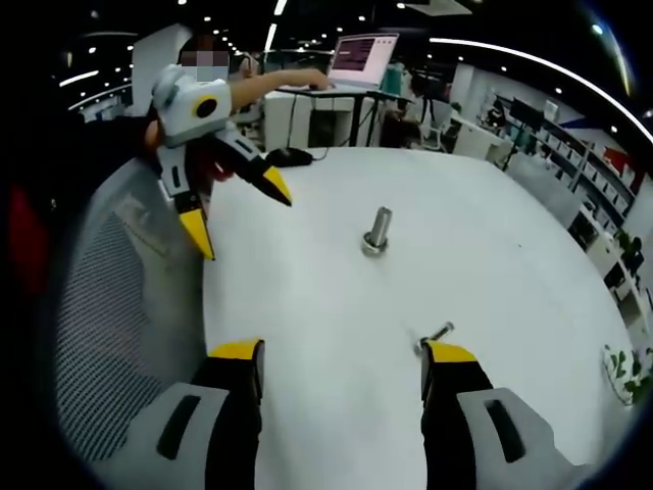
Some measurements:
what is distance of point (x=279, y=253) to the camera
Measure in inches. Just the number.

10.8

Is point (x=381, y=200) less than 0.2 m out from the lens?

no

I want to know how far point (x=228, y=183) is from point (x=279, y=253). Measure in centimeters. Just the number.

23.7

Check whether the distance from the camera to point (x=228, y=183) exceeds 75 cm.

no

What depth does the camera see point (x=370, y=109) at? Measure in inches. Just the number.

69.2

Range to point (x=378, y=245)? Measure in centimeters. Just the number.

27.8

